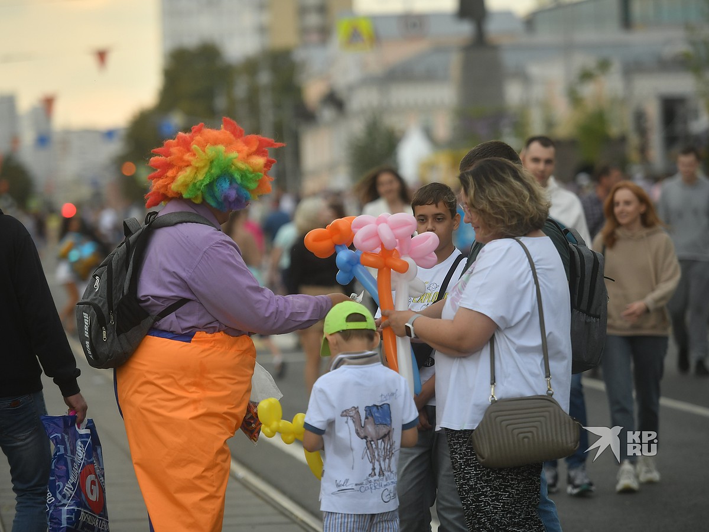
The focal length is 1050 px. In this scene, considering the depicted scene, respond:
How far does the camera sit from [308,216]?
10.2 m

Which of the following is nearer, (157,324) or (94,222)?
(157,324)

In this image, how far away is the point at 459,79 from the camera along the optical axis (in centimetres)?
2758

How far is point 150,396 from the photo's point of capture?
413 centimetres

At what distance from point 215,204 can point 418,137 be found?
165ft

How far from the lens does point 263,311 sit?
4.17 m

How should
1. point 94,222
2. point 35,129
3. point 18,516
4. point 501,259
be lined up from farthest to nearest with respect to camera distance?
point 35,129
point 94,222
point 18,516
point 501,259

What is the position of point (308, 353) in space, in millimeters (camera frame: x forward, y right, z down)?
(9531, -420, 789)

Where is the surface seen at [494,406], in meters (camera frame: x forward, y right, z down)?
(3.72, 0.50, 0.50)

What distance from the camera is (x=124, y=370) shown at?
13.9 feet

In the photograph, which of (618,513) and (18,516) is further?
(618,513)

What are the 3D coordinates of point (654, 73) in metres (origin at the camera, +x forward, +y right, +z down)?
(74.25, 21.15, -13.57)

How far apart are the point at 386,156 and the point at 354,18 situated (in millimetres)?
15272

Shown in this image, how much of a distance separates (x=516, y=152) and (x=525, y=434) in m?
1.29

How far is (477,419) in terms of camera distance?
12.5 ft

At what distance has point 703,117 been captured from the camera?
3569 cm

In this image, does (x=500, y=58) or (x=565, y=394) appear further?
(x=500, y=58)

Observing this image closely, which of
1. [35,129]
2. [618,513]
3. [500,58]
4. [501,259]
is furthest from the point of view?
[35,129]

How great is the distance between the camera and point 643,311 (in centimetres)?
677

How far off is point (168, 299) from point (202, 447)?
0.59 m

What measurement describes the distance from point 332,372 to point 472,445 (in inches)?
22.9

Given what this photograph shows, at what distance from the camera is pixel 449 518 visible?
4.28 meters

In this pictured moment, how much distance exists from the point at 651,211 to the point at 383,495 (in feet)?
12.8
